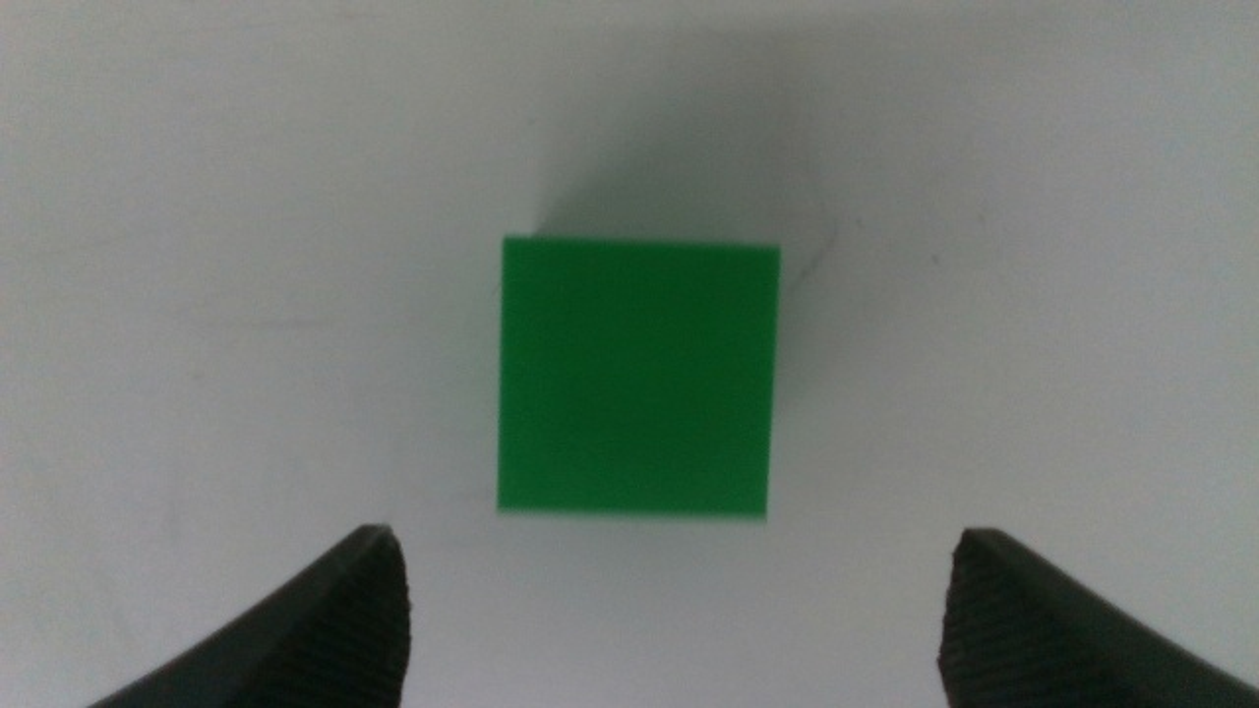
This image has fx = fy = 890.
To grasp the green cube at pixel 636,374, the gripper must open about 5cm.
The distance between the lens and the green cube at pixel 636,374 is 15cm.
